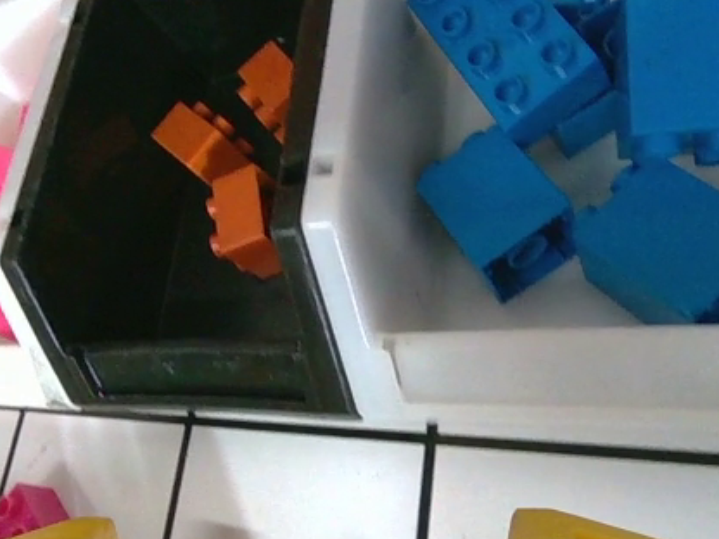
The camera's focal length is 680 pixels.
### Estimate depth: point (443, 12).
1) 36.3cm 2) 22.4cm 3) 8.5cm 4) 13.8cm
2) 22.4cm

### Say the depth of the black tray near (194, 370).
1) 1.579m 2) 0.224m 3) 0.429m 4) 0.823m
2) 0.224m

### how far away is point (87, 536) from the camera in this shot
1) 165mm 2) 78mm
2) 78mm

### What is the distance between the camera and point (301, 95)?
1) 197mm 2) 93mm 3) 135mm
1) 197mm

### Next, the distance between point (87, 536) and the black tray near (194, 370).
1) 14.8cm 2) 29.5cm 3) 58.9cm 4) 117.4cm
1) 14.8cm

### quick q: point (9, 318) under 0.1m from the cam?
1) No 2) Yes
1) No

